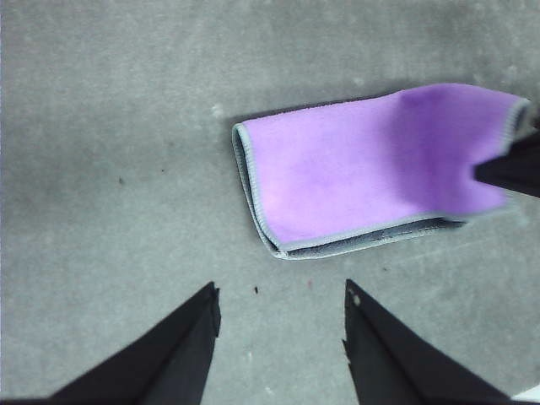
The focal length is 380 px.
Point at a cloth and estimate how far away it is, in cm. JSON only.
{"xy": [342, 177], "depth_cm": 30.8}
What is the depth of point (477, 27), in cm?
37.9
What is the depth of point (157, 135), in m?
0.278
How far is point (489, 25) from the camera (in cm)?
38.5
